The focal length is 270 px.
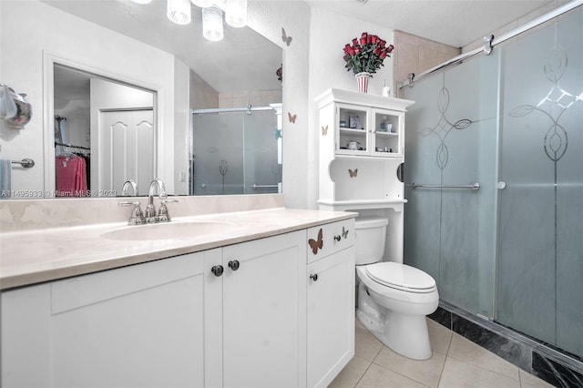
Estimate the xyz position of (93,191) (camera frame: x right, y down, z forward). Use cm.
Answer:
(-77, -1, 104)

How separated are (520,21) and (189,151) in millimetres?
2697

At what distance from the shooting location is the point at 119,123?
1.10 m

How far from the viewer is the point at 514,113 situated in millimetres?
1598

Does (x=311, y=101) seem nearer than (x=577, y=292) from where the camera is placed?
No

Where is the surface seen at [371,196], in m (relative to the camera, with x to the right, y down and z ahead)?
(0.63, 0.02, 2.12)

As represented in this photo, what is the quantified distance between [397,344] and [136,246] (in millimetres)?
1546

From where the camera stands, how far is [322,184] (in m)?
1.89

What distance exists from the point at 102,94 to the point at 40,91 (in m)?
0.19

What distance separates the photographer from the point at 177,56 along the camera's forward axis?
129cm

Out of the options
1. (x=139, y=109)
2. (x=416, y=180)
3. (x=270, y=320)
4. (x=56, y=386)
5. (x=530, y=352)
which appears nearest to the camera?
(x=56, y=386)

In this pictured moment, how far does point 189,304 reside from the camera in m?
0.68

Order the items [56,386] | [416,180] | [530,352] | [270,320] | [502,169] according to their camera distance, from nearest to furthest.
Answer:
[56,386] < [270,320] < [530,352] < [502,169] < [416,180]

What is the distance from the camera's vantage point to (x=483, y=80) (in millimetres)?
1761

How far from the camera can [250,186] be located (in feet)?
5.39

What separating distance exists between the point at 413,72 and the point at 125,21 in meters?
2.17

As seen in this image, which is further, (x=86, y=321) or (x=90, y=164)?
(x=90, y=164)

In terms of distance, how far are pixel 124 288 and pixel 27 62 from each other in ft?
2.86

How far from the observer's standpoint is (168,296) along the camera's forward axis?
0.64 metres

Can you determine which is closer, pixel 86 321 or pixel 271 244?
pixel 86 321

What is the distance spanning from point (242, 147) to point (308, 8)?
118 centimetres

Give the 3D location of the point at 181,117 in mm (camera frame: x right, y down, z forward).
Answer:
(-543, -376, 1319)

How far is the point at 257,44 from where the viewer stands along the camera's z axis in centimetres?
164
